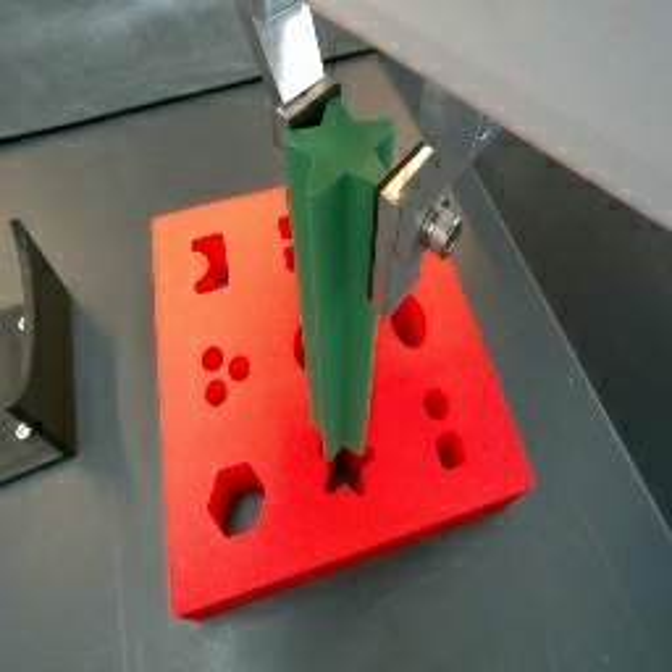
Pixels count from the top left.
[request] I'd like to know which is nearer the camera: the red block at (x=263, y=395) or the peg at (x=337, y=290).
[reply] the peg
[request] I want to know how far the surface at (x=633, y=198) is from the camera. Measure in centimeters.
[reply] 6.6 centimeters
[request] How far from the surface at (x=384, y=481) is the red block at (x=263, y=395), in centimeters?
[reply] 9.1 centimeters
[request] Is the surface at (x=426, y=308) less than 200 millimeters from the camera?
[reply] no
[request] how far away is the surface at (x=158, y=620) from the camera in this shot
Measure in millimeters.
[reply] 272 millimeters
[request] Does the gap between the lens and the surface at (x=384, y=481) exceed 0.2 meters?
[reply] yes
